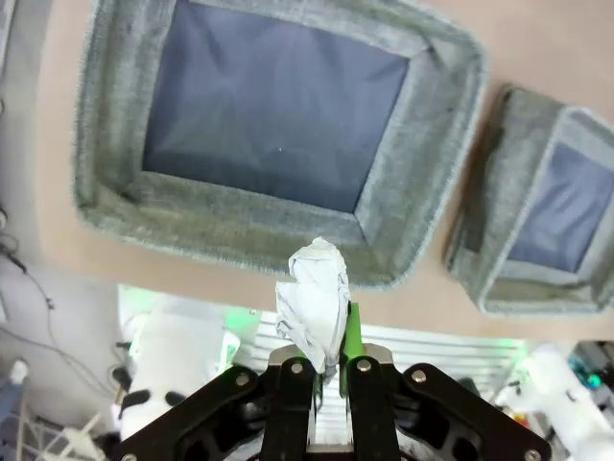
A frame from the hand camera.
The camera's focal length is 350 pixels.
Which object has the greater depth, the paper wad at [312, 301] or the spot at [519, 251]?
The spot at [519, 251]
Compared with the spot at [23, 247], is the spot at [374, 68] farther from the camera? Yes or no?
No
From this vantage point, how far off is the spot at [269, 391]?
100 millimetres
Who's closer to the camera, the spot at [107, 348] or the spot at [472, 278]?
The spot at [472, 278]
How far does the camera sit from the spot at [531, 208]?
349 millimetres
